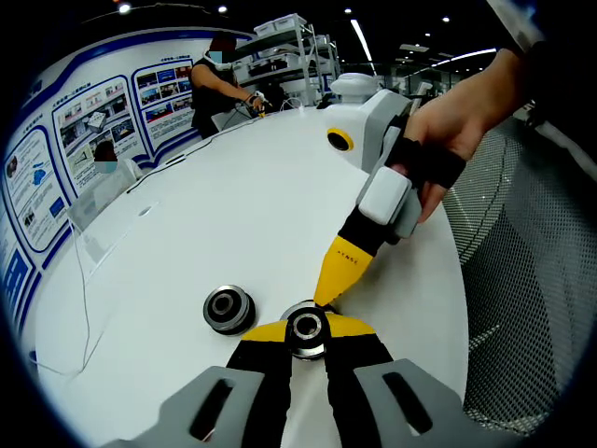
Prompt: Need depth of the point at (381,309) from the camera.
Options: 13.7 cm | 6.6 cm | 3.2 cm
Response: 13.7 cm

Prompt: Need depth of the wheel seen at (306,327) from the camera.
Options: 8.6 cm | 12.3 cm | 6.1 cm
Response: 12.3 cm

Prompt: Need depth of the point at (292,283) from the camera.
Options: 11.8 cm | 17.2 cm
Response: 17.2 cm

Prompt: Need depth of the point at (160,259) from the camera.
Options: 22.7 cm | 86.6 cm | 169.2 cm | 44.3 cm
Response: 22.7 cm

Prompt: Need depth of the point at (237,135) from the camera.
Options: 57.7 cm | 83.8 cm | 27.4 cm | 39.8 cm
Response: 83.8 cm

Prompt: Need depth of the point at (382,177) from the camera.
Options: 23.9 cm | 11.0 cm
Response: 11.0 cm

